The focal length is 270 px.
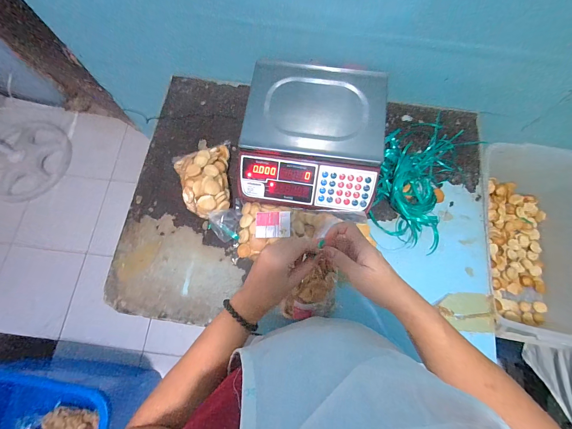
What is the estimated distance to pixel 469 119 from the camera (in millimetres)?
700

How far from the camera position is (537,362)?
0.883 meters

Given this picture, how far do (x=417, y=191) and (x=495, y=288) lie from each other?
0.436 metres

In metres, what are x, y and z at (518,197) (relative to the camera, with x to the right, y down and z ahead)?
(0.727, -0.053, 0.856)

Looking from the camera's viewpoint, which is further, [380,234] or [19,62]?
[19,62]

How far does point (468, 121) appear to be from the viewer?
703 mm

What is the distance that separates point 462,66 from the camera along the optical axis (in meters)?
0.806

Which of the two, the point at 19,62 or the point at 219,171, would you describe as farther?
the point at 19,62

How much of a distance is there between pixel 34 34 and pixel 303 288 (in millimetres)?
1996

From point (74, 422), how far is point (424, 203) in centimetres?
155.2

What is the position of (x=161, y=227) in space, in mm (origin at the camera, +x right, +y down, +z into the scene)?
(-283, 30, 624)

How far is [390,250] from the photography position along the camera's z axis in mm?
610

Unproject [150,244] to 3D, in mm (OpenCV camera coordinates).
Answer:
(-304, 67, 615)

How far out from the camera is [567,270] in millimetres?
777

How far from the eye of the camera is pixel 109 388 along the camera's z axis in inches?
47.87

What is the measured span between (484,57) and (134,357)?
177.0cm

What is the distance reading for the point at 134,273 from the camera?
595mm

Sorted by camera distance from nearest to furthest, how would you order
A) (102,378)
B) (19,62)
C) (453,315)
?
(453,315) → (102,378) → (19,62)

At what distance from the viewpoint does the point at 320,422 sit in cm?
20.3

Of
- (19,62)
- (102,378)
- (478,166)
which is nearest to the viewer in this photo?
(478,166)

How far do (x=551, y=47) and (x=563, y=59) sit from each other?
3.9cm

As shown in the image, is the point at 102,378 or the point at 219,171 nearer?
the point at 219,171

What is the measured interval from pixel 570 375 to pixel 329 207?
873 mm
